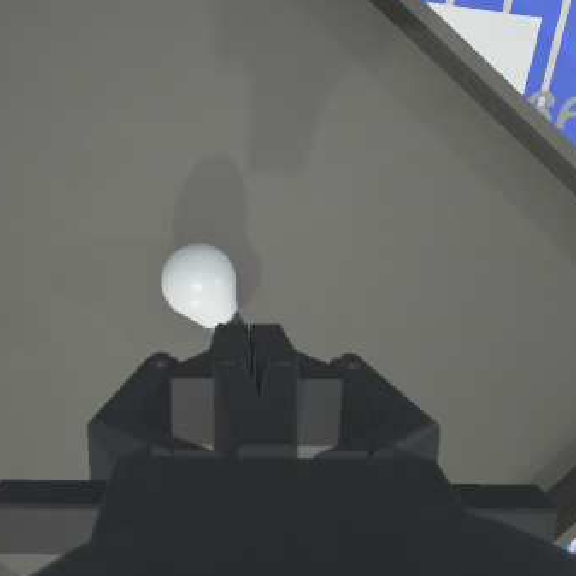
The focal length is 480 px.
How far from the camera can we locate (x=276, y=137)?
0.154 meters

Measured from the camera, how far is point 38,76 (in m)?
0.137

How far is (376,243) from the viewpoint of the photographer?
0.559ft

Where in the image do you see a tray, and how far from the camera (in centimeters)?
(130, 123), 14.6 centimeters

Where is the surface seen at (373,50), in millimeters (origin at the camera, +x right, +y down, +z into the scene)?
(27, -76, 149)

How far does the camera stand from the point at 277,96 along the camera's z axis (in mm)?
150

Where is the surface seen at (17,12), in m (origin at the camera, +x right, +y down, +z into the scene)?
(-0.085, -0.087, 0.130)

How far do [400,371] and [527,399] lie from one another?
47 mm

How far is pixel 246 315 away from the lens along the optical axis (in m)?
0.173

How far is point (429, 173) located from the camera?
6.49 inches

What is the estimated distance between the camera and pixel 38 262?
0.514 ft

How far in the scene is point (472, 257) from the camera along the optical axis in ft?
0.579

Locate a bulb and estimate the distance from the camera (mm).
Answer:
[202,286], 143 mm
